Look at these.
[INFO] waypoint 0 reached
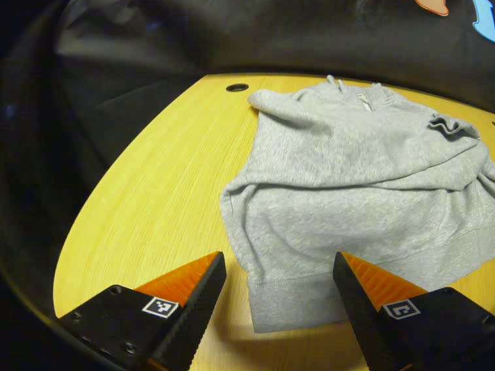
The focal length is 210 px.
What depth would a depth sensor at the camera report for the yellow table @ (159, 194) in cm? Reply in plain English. That's 24.3 centimetres.
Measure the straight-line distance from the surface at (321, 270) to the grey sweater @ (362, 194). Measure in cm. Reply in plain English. That's roughly 9.9 centimetres.
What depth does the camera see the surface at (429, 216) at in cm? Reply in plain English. The surface at (429, 216) sits about 15.3 centimetres away.
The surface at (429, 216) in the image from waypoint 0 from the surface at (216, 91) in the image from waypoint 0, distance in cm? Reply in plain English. Around 49.3 centimetres.
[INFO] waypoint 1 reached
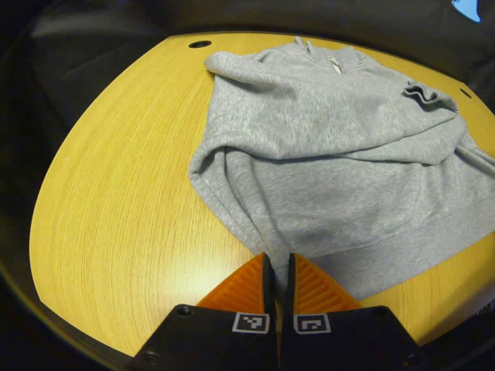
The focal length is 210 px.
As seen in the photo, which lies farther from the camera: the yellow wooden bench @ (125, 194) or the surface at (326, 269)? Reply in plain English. I think the yellow wooden bench @ (125, 194).
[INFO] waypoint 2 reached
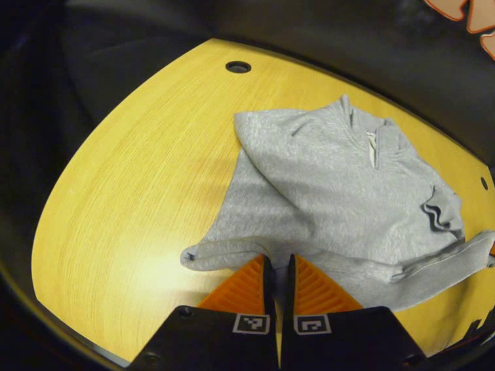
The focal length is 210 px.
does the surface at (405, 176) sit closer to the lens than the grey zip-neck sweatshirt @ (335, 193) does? nope
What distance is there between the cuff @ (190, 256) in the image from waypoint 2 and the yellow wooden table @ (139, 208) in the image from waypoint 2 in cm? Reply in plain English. It's about 9.1 centimetres.
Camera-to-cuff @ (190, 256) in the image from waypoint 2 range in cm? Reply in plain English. Somewhere near 20.3 centimetres.
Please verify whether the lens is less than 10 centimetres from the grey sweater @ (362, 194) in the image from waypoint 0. nope
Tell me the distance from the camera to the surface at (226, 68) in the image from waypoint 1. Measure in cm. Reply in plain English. I'd say 23.1 centimetres.
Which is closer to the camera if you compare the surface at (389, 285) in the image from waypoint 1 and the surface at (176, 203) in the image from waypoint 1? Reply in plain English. The nearer one is the surface at (389, 285) in the image from waypoint 1.
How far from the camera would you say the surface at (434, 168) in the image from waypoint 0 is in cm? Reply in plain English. It's roughly 18.0 centimetres from the lens.
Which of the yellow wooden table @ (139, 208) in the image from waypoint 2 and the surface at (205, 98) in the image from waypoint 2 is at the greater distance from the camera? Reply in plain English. That's the surface at (205, 98) in the image from waypoint 2.
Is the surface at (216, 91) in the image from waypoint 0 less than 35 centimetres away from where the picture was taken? nope
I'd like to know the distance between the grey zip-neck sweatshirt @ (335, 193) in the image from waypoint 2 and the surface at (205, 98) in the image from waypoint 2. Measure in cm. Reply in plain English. My estimate is 26.5 centimetres.
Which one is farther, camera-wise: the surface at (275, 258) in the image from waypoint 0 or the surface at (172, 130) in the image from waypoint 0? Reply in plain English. Looks like the surface at (172, 130) in the image from waypoint 0.
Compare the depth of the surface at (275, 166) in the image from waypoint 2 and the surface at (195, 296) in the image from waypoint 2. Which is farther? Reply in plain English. The surface at (275, 166) in the image from waypoint 2 lies farther out.
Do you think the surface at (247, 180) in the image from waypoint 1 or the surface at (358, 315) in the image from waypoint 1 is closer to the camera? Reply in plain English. It's the surface at (358, 315) in the image from waypoint 1.
